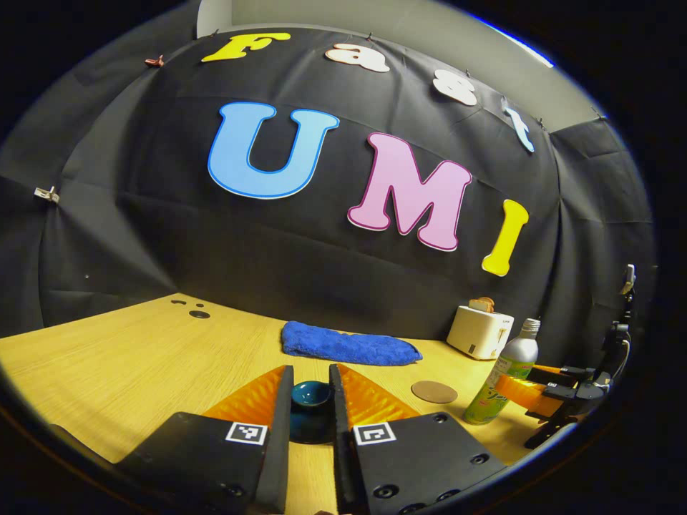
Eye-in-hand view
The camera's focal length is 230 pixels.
(1) How far is the teacup lid seen at [310, 400] located from the folded blue towel seen at [348, 343], in cm? No need to be exact.
Solution: 40 centimetres.
(2) How far is the round brown coaster seen at [434, 391] from where the picture was taken, in cm? No need to be exact.
Solution: 32 centimetres.
(3) How much farther than the table seen at [141, 365] is pixel [425, 152] from the camera, in cm? No need to be exact.
Solution: 42 centimetres.
